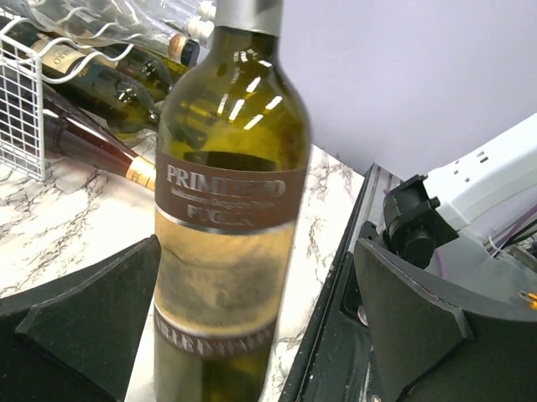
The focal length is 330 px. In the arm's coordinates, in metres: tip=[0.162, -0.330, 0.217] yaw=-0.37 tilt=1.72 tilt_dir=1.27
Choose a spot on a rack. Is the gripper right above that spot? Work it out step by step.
Rack: at (27, 159)
Going straight down, the gripper lands at: (256, 246)
Error right in the picture ≈ -0.200 m
Error up in the picture ≈ 0.189 m
Picture right, in the arm's axes = (cos(yaw), sin(yaw)) = (cos(-0.37), sin(-0.37)) = (0.932, -0.362)
Picture up, in the arm's axes = (-sin(yaw), cos(yaw)) = (0.362, 0.932)
Move = error right * picture right + error up * picture up = -0.200 * (0.932, -0.362) + 0.189 * (0.362, 0.932) = (-0.118, 0.249) m
New position = tip + move = (0.162, -0.330) + (-0.118, 0.249) = (0.044, -0.081) m
Length of the move = sqrt((-0.118)^2 + 0.249^2) = 0.276 m
Lined up (within 0.02 m)? 0.276 >= 0.02, so no
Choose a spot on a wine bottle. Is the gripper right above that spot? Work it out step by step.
Wine bottle: at (71, 134)
Going straight down, the gripper lands at: (256, 246)
Error right in the picture ≈ -0.168 m
Error up in the picture ≈ 0.214 m
Picture right, in the arm's axes = (cos(yaw), sin(yaw)) = (cos(-0.37), sin(-0.37)) = (0.932, -0.362)
Picture up, in the arm's axes = (-sin(yaw), cos(yaw)) = (0.362, 0.932)
Move = error right * picture right + error up * picture up = -0.168 * (0.932, -0.362) + 0.214 * (0.362, 0.932) = (-0.079, 0.260) m
New position = tip + move = (0.162, -0.330) + (-0.079, 0.260) = (0.083, -0.070) m
Length of the move = sqrt((-0.079)^2 + 0.260^2) = 0.272 m
Lined up (within 0.02 m)? 0.272 >= 0.02, so no
